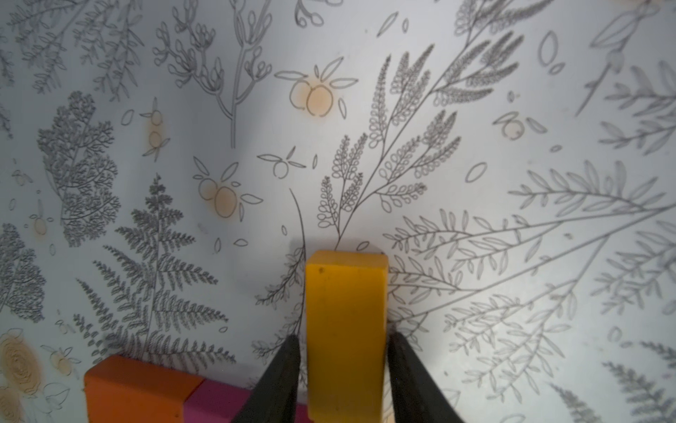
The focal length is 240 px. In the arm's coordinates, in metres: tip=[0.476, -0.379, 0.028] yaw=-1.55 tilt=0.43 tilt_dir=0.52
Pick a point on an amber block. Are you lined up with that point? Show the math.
Amber block: at (345, 329)
Where the gripper would land: (341, 345)
Offset right in the picture ~ 0.003 m
Offset up in the picture ~ 0.012 m
Picture right, in the arm's axes = (cos(yaw), sin(yaw)) = (cos(-1.55), sin(-1.55)) = (0.021, -1.000)
Picture up, in the arm's axes = (-sin(yaw), cos(yaw)) = (1.000, 0.021)
Move = offset right * picture right + offset up * picture up = 0.003 * (0.021, -1.000) + 0.012 * (1.000, 0.021) = (0.012, -0.003) m
Goal = tip + move = (0.476, -0.379) + (0.012, -0.003) = (0.488, -0.382) m
Distance to move = sqrt(0.012**2 + (-0.003)**2) = 0.012 m
Lined up (within 0.02 m)? 0.012 < 0.02, so yes
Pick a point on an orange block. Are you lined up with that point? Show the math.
Orange block: at (135, 388)
Where the gripper would land: (341, 345)
Offset right in the picture ~ -0.100 m
Offset up in the picture ~ -0.031 m
Picture right, in the arm's axes = (cos(yaw), sin(yaw)) = (cos(-1.55), sin(-1.55)) = (0.021, -1.000)
Picture up, in the arm's axes = (-sin(yaw), cos(yaw)) = (1.000, 0.021)
Move = offset right * picture right + offset up * picture up = -0.100 * (0.021, -1.000) + (-0.031) * (1.000, 0.021) = (-0.033, 0.099) m
Goal = tip + move = (0.476, -0.379) + (-0.033, 0.099) = (0.443, -0.280) m
Distance to move = sqrt((-0.033)**2 + 0.099**2) = 0.104 m
Lined up (within 0.02 m)? 0.104 >= 0.02, so no
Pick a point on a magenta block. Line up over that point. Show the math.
Magenta block: at (215, 400)
Where the gripper would land: (341, 345)
Offset right in the picture ~ -0.060 m
Offset up in the picture ~ -0.034 m
Picture right, in the arm's axes = (cos(yaw), sin(yaw)) = (cos(-1.55), sin(-1.55)) = (0.021, -1.000)
Picture up, in the arm's axes = (-sin(yaw), cos(yaw)) = (1.000, 0.021)
Move = offset right * picture right + offset up * picture up = -0.060 * (0.021, -1.000) + (-0.034) * (1.000, 0.021) = (-0.035, 0.059) m
Goal = tip + move = (0.476, -0.379) + (-0.035, 0.059) = (0.441, -0.320) m
Distance to move = sqrt((-0.035)**2 + 0.059**2) = 0.069 m
Lined up already (within 0.02 m)? 0.069 >= 0.02, so no
